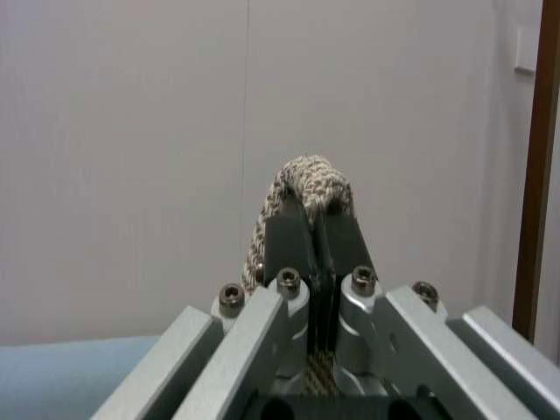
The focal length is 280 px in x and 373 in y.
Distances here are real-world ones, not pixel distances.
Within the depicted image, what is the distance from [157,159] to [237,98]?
0.671 feet

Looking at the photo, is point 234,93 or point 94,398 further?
point 234,93

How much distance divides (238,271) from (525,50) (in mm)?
948

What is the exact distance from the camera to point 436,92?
76.6cm

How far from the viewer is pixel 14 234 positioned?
56.0 cm

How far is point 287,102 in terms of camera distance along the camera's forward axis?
67.7 centimetres

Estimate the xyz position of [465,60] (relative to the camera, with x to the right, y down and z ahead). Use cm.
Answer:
(52.3, -31.6, 77.8)

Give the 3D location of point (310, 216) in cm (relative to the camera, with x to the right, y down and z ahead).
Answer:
(1.5, 0.1, 12.9)

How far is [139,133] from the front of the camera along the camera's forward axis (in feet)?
1.980

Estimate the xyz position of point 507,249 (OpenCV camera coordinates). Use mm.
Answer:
(716, 87, 868)

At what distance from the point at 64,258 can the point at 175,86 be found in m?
0.357

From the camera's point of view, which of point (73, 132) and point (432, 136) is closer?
point (73, 132)

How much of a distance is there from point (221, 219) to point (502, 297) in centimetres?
88.6

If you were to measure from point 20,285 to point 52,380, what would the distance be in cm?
19.6

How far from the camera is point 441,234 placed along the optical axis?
80.4 centimetres

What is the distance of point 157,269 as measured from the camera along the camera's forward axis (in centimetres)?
62.9

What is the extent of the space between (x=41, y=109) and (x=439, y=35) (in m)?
0.948

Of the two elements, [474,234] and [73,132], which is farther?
[474,234]

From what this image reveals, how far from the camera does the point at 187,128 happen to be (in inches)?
24.71

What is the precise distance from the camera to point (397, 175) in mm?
758

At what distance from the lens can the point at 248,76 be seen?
2.139 feet
